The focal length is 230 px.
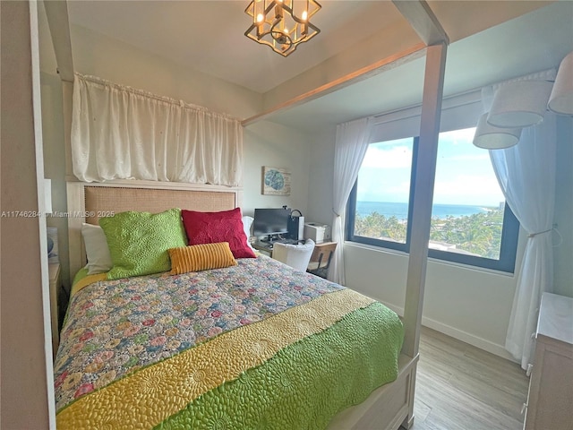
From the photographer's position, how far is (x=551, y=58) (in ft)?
5.50

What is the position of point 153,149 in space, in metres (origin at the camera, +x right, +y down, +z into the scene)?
(-1.30, -0.64, 2.26)

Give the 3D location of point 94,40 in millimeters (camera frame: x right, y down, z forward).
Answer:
(-1676, -1519, 2020)

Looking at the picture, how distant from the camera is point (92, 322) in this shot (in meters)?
1.05

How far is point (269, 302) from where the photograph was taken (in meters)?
1.31

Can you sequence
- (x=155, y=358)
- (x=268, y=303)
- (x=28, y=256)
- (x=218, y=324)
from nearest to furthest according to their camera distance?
(x=28, y=256) → (x=155, y=358) → (x=218, y=324) → (x=268, y=303)

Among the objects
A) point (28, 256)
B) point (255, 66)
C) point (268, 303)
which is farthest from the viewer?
point (255, 66)

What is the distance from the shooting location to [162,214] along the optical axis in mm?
1972

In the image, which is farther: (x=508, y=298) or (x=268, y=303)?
(x=508, y=298)

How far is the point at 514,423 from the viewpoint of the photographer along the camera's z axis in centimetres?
144

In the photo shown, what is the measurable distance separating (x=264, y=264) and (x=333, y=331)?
3.35ft

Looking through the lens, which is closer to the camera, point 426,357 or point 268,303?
point 268,303

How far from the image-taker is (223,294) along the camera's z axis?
139 centimetres

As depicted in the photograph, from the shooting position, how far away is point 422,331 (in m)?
2.44

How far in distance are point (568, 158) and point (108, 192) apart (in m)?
3.80

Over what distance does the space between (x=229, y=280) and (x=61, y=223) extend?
62.7 inches

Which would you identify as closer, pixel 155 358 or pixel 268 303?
pixel 155 358

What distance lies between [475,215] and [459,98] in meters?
1.18

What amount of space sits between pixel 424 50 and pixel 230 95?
7.26ft

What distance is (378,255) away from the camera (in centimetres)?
298

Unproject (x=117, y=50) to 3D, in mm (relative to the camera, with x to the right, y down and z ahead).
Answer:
(-1552, -1511, 2129)

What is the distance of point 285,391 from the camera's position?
0.79 metres

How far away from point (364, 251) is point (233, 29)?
2802mm
